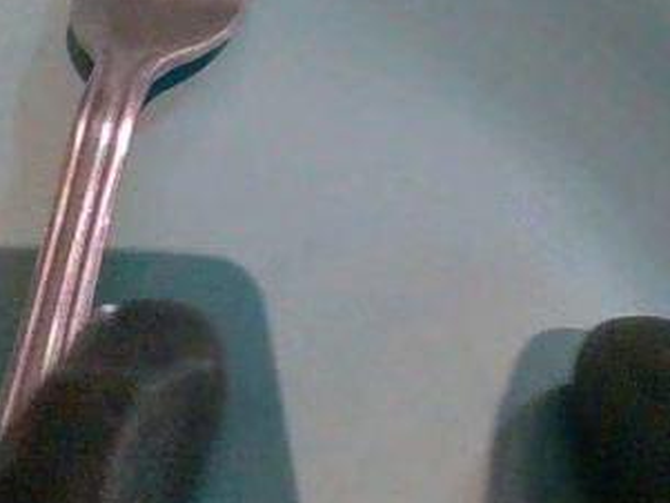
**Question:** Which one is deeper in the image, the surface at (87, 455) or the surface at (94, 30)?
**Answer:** the surface at (94, 30)

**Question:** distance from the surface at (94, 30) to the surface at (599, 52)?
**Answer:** about 65mm

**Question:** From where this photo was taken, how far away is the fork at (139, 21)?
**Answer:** about 117mm

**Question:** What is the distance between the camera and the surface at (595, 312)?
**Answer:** about 111mm

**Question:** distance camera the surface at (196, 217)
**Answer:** about 112mm

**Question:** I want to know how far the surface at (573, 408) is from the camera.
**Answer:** about 103mm

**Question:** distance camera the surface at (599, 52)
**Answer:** about 119mm

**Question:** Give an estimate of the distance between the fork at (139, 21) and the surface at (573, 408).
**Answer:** about 72mm

